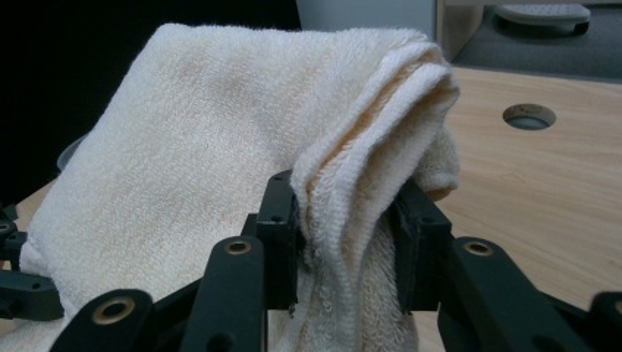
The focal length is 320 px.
Range to point (295, 254)? (Unit: millimeters) Reply in plain English.
In camera coordinates, point (295, 254) has a depth of 82 millimeters.

What's the depth to point (160, 116)? (Unit: millimeters) Reply in plain English.
The estimated depth of point (160, 116) from the camera is 112 millimeters.

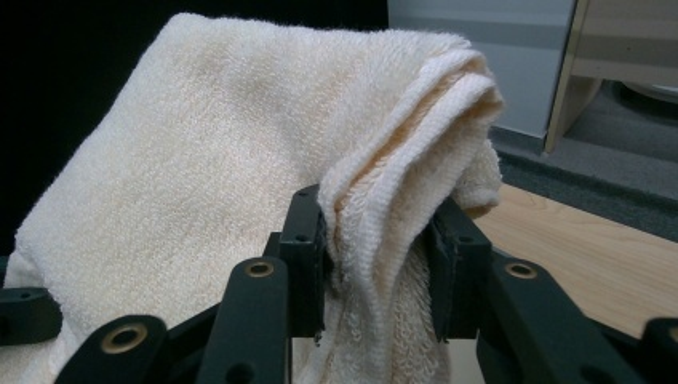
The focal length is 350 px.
Range to point (598, 207)? (Unit: millimeters) Reply in plain English.
In camera coordinates, point (598, 207) has a depth of 1172 millimeters.

What's the depth to point (231, 108)? (Unit: millimeters) Reply in plain English.
The estimated depth of point (231, 108) from the camera is 108 millimeters.

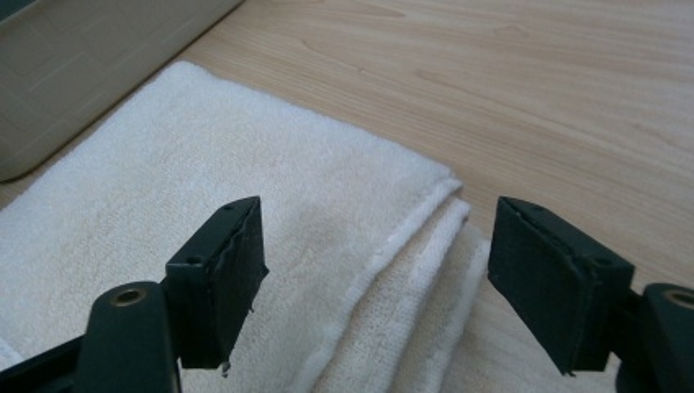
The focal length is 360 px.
Range to point (256, 225)? (Unit: millimeters) Reply in plain English.
In camera coordinates, point (256, 225) has a depth of 89 millimeters.

What's the depth to point (526, 161)? (Unit: millimeters) Reply in plain English.
The estimated depth of point (526, 161) from the camera is 169 millimeters.

